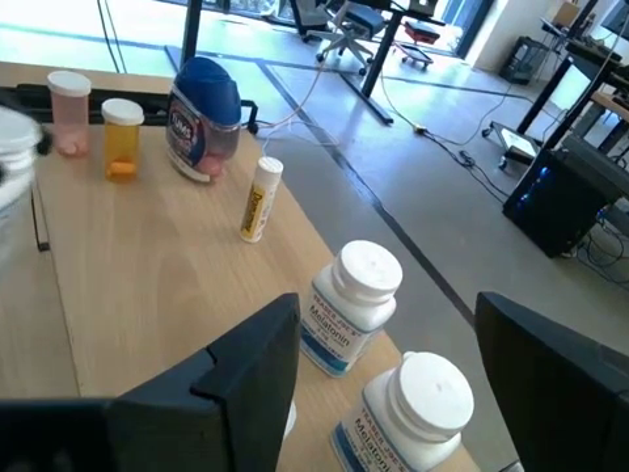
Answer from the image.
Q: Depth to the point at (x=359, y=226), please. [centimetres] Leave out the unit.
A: 210.0
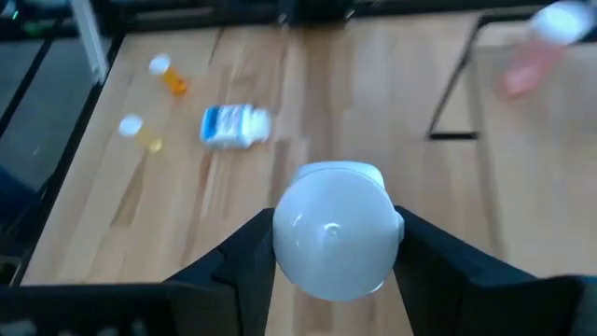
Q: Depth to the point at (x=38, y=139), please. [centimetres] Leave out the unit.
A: 47.5
